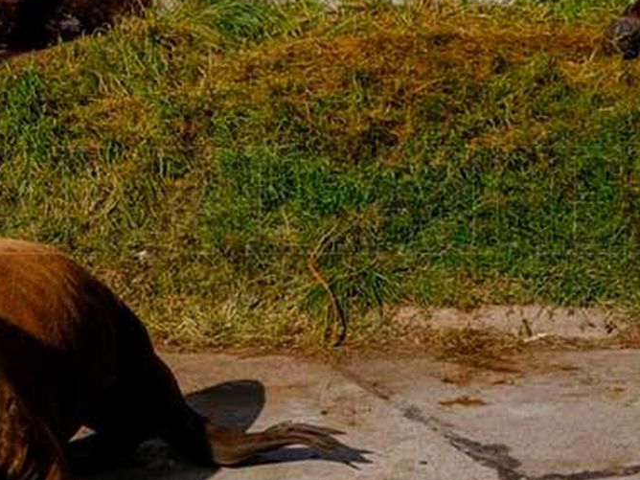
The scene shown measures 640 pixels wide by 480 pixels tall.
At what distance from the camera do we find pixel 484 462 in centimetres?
582

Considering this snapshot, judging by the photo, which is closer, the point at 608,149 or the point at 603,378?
the point at 603,378

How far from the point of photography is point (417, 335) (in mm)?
7469

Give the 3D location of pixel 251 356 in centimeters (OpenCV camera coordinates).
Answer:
(-28, 47, 729)

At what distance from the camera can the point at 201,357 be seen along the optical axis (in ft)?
23.9

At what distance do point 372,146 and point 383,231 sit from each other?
0.65 meters

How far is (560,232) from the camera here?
312 inches

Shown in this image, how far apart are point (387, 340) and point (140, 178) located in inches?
64.7

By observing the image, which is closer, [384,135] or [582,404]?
[582,404]

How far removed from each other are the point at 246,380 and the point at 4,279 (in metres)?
1.80

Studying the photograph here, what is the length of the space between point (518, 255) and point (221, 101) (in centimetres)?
184

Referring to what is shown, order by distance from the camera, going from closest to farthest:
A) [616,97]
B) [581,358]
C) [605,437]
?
1. [605,437]
2. [581,358]
3. [616,97]

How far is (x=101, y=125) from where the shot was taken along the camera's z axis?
885 cm

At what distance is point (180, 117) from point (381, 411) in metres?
2.76

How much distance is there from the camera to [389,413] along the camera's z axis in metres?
6.41

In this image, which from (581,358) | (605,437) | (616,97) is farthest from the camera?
(616,97)

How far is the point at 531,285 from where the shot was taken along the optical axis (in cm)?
767

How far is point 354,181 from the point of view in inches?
320

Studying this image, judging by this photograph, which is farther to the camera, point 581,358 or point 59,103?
point 59,103

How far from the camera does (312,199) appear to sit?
26.4 feet

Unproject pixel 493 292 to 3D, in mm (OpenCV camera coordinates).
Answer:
(730, 221, 7641)

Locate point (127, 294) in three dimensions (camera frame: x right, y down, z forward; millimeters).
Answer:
(-827, 235, 7755)

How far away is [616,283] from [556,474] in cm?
214
